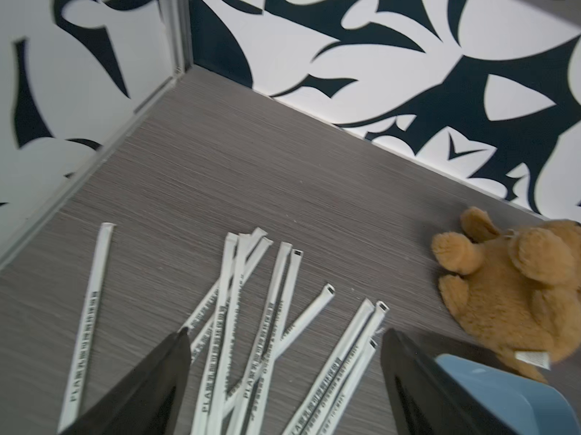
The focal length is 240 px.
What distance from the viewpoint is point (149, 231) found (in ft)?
1.017

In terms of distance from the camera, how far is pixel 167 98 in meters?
0.437

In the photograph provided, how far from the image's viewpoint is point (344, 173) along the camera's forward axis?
0.458m

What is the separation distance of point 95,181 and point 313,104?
414mm

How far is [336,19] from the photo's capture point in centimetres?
40.7

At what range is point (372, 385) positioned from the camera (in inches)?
11.59

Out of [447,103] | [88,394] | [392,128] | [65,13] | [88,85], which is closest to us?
[88,394]

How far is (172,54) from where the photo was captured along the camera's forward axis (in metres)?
0.466

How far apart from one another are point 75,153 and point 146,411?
41.0 centimetres

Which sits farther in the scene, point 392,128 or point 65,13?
point 392,128

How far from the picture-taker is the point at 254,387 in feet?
0.857

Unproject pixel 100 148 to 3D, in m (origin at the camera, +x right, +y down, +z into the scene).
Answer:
(-0.307, -0.105, 0.376)

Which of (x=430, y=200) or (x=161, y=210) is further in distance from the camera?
(x=430, y=200)

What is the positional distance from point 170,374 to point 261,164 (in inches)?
14.22

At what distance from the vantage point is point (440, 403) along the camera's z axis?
6.7 cm

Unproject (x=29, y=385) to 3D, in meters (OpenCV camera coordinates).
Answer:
(-0.239, 0.144, 0.217)

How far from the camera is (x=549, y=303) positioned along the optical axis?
10.81 inches

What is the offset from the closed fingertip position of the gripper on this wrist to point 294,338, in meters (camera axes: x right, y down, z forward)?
(0.008, 0.087, 0.198)

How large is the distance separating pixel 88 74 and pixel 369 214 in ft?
1.535

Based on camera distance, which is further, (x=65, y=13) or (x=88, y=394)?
(x=65, y=13)

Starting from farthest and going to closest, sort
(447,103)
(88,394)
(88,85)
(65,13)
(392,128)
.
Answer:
(392,128), (447,103), (88,85), (65,13), (88,394)

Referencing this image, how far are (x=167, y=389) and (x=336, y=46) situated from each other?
506 millimetres

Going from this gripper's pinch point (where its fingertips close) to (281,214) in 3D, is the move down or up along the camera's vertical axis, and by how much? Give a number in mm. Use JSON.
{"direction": "up", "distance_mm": 52}

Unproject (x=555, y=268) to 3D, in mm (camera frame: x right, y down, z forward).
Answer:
(292, 52, 282)

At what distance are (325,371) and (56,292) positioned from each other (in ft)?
1.006

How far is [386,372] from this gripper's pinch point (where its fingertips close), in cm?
4.3

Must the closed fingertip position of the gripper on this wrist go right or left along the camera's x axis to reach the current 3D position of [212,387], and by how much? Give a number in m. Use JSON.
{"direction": "left", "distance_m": 0.076}
